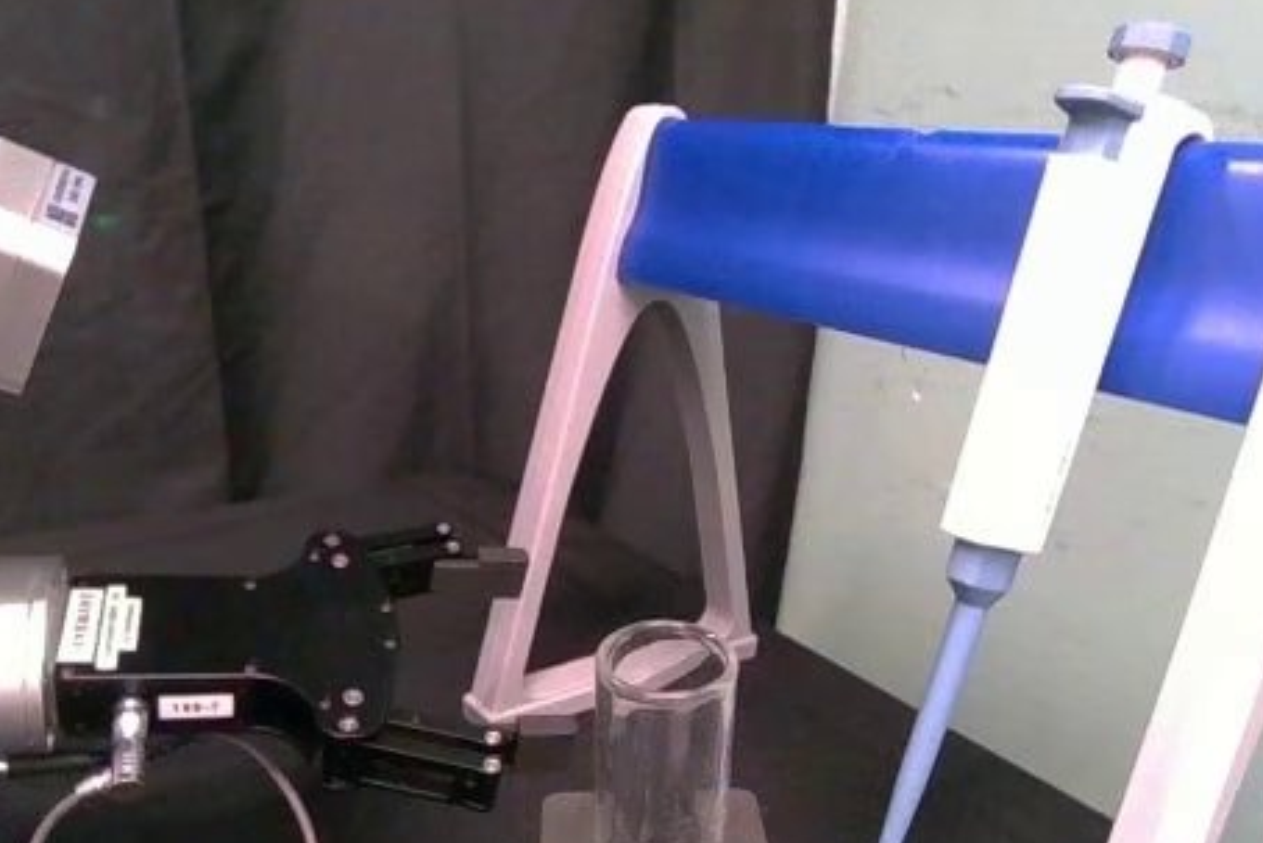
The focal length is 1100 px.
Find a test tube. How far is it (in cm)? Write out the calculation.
Pixel: (663, 730)
Opposite edges: (597, 835), (722, 837)
Apparent span = √((722 − 597)² + (837 − 835)²) = 125 px
Real span ≈ 1.6 cm
Depth = focal length × real span / apparent span = 1100 × 1.6 / 125 = 14.1 cm
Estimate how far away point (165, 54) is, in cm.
66.5
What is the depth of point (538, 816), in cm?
45.5
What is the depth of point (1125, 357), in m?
0.29
